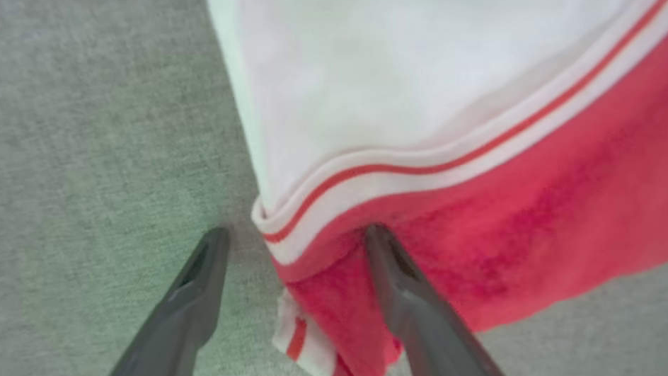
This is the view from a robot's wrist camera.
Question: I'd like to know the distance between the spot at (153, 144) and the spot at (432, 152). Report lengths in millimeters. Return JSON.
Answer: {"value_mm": 76}

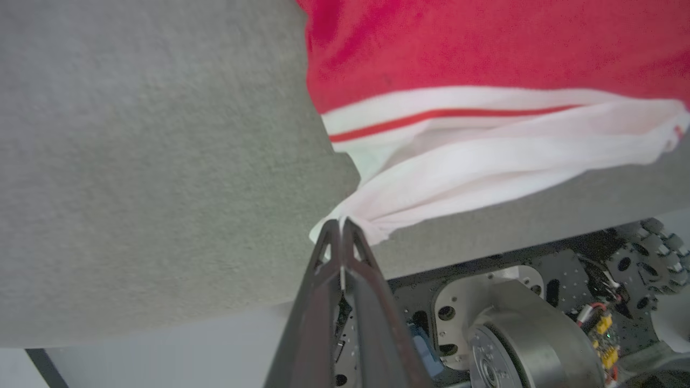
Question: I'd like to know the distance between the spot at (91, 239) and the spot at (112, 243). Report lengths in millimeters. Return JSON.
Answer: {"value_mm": 12}

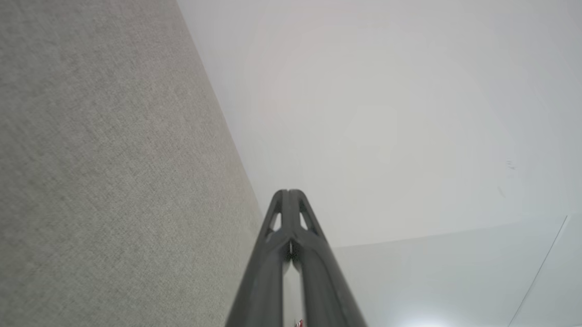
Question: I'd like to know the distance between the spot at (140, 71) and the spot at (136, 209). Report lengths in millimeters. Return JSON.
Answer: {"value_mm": 123}

